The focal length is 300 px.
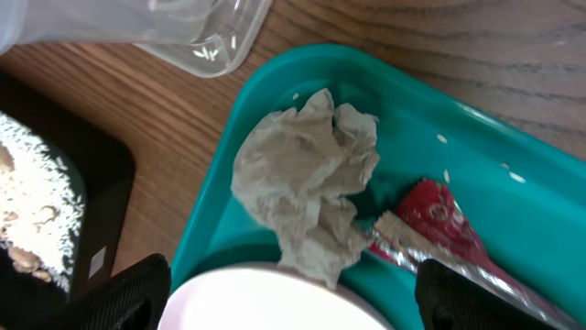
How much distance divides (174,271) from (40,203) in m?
0.134

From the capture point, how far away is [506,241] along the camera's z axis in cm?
14.4

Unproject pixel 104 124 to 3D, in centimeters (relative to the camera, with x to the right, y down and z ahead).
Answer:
(-12.9, -2.8, 20.2)

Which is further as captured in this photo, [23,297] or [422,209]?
[23,297]

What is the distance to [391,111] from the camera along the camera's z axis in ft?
0.464

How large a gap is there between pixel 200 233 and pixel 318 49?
130mm

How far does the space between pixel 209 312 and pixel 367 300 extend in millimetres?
114

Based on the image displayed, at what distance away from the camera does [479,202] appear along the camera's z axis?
0.468 ft

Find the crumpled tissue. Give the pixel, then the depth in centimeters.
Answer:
(307, 179), 11.7 centimeters

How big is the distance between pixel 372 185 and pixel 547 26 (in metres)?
0.098

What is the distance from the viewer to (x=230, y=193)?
0.596 ft

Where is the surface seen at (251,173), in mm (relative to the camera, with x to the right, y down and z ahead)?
(-19, 4, 133)

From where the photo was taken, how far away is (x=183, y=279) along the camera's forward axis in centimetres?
20.5

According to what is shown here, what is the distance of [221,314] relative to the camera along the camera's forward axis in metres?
0.212

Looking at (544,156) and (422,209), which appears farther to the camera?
(422,209)

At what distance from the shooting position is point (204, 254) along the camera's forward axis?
20.1 cm

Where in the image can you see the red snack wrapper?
(450,225)

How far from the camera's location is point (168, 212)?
207mm

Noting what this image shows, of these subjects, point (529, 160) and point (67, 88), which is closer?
point (529, 160)
